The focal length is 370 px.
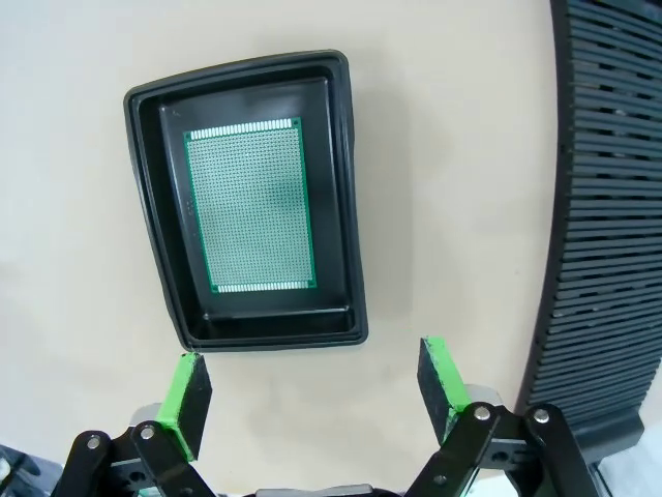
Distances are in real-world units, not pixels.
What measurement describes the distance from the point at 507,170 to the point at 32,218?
1.263 ft

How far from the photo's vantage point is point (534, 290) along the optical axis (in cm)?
27.4

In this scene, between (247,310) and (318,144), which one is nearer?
(318,144)

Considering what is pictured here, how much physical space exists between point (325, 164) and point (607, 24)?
0.232 m

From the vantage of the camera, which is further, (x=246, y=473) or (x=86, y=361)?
(x=246, y=473)

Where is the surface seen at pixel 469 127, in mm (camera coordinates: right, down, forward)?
(91, -86, 229)

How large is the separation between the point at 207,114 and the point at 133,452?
0.206 metres

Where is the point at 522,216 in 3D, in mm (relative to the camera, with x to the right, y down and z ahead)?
(140, -30, 251)

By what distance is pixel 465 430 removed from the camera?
8.7 centimetres

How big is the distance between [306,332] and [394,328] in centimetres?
7.1

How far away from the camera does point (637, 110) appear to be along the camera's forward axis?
194 mm

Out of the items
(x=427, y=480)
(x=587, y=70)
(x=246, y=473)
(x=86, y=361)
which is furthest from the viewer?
(x=246, y=473)

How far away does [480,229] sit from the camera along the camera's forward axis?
0.255m

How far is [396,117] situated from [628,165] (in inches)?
7.16

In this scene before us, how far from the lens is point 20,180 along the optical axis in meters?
0.239

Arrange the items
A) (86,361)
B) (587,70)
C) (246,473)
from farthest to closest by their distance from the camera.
(246,473)
(86,361)
(587,70)

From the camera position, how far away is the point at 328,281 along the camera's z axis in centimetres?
26.9

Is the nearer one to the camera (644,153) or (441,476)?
(441,476)

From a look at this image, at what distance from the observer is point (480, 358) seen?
0.299 meters

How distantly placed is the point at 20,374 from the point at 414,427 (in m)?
0.455

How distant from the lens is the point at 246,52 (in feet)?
0.694

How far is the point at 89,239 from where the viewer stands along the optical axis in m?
0.260

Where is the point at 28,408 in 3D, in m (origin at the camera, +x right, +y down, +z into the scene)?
(-0.399, 0.197, 0.347)
